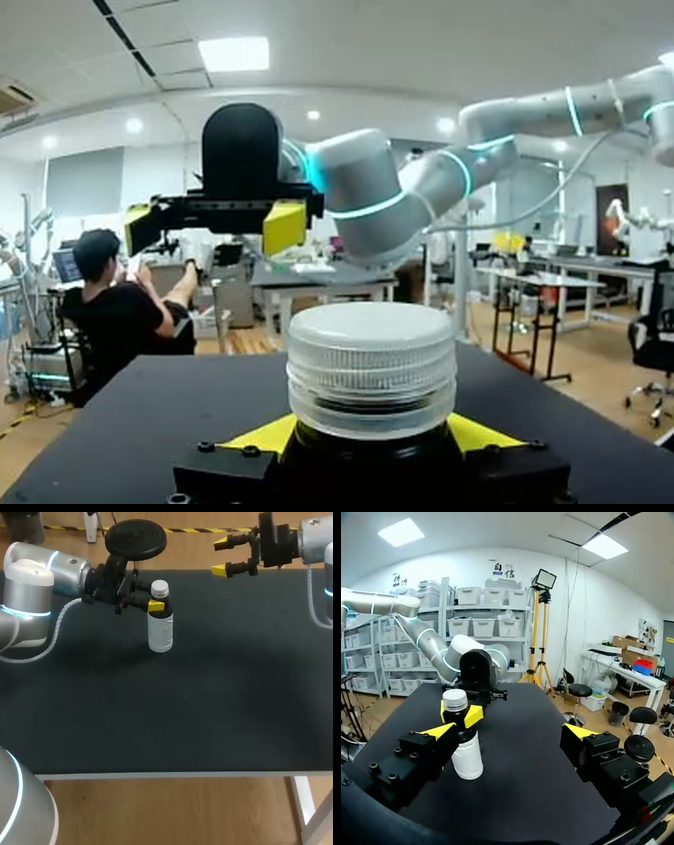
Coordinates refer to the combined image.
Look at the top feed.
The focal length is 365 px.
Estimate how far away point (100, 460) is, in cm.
28.3
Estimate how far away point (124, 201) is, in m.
3.735
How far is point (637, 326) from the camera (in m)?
1.842
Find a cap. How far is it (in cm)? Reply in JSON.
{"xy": [369, 368], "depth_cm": 7.9}
